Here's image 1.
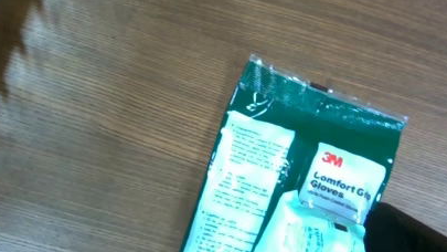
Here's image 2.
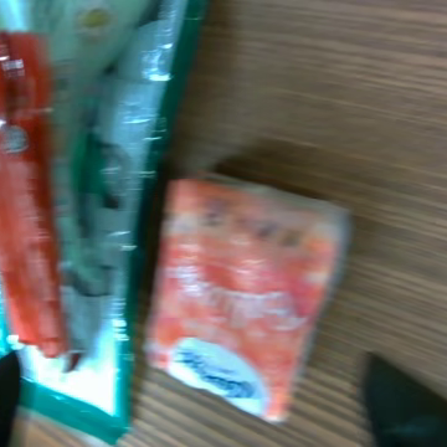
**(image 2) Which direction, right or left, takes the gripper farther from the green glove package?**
Right

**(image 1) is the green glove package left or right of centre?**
Right

